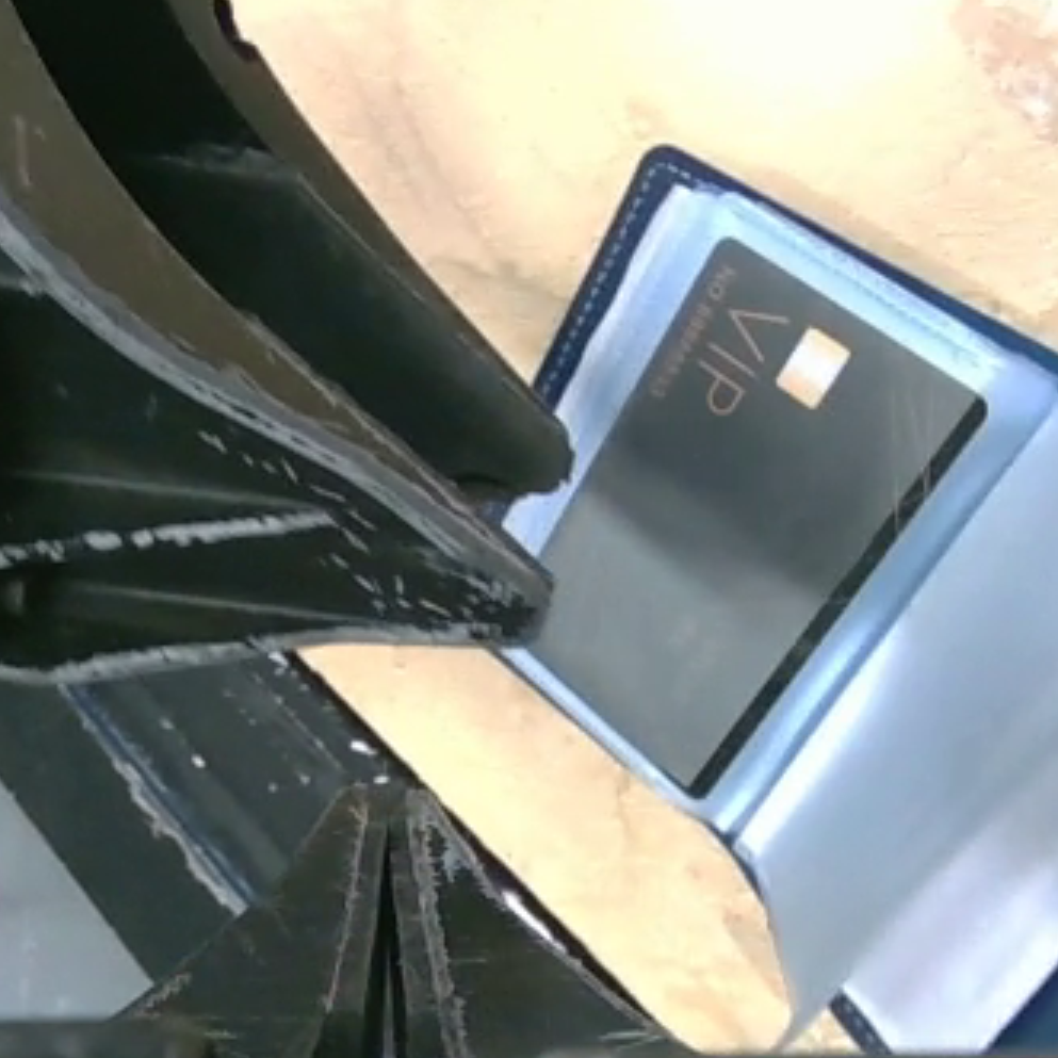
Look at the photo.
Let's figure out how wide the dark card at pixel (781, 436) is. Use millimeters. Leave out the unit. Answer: 52
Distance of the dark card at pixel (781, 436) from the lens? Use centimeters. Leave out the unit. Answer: 21
